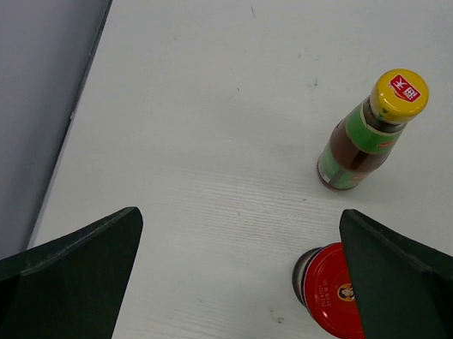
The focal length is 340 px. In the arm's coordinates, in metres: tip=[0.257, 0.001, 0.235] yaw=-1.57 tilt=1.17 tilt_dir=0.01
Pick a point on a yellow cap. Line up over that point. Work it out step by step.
Yellow cap: pixel (398, 98)
Spot straight below the gripper: (251, 250)
Error right in the image: about 0.091 m
Error up in the image: about 0.075 m
Image right, in the arm's axes = (cos(yaw), sin(yaw)) = (cos(-1.57), sin(-1.57)) = (0.001, -1.000)
Image up, in the arm's axes = (-sin(yaw), cos(yaw)) = (1.000, 0.001)
Move = error right * image right + error up * image up = 0.091 * (0.001, -1.000) + 0.075 * (1.000, 0.001) = (0.075, -0.091) m
Target = tip + move = (0.257, 0.001) + (0.075, -0.091) = (0.332, -0.090) m
Length of the move = sqrt(0.075^2 + (-0.091)^2) = 0.118 m
Lined up before moving (within 0.02 m)? 0.118 >= 0.02, so no
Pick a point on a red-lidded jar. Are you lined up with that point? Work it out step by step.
Red-lidded jar: pixel (322, 282)
Spot straight below the gripper: (251, 250)
Error right in the image: about 0.051 m
Error up in the image: about -0.031 m
Image right, in the arm's axes = (cos(yaw), sin(yaw)) = (cos(-1.57), sin(-1.57)) = (0.001, -1.000)
Image up, in the arm's axes = (-sin(yaw), cos(yaw)) = (1.000, 0.001)
Move = error right * image right + error up * image up = 0.051 * (0.001, -1.000) + (-0.031) * (1.000, 0.001) = (-0.031, -0.051) m
Target = tip + move = (0.257, 0.001) + (-0.031, -0.051) = (0.226, -0.050) m
Length of the move = sqrt((-0.031)^2 + (-0.051)^2) = 0.060 m
Lined up (within 0.02 m)? 0.060 >= 0.02, so no
